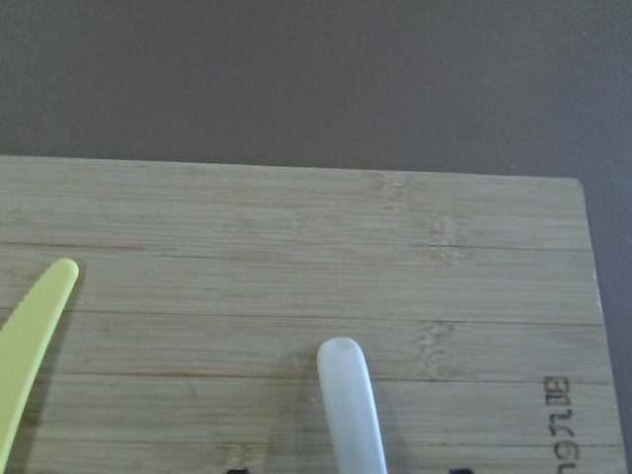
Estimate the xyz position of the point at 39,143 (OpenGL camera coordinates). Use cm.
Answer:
(-12.1, 4.2, -20.0)

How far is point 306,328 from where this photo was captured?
0.558 ft

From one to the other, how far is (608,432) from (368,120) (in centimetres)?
15.8

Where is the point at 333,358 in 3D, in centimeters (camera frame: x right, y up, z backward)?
(0.6, -4.2, -16.0)

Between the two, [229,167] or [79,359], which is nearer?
[79,359]

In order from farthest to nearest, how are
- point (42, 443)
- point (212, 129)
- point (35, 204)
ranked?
point (212, 129), point (35, 204), point (42, 443)

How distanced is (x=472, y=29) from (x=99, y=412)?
240 mm

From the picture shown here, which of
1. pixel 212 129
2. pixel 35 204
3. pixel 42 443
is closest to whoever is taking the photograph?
pixel 42 443

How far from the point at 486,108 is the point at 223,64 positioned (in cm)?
12.7

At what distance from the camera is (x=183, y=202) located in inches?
7.15

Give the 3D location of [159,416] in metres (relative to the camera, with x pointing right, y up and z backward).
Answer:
(-0.054, -0.061, -0.158)

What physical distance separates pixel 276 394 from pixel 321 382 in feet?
0.05

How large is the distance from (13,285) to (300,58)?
0.513 ft

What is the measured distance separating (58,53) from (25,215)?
0.09 metres

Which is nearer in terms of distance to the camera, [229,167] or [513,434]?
[513,434]

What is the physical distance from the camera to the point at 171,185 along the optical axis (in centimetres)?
18.4

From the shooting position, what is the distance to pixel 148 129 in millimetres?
205

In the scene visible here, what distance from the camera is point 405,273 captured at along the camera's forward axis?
0.18 meters

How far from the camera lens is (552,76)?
0.753ft

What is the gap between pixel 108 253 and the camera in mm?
173

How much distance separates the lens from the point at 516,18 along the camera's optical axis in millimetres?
239

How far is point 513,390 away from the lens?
16.9 cm

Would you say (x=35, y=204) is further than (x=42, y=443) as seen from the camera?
Yes
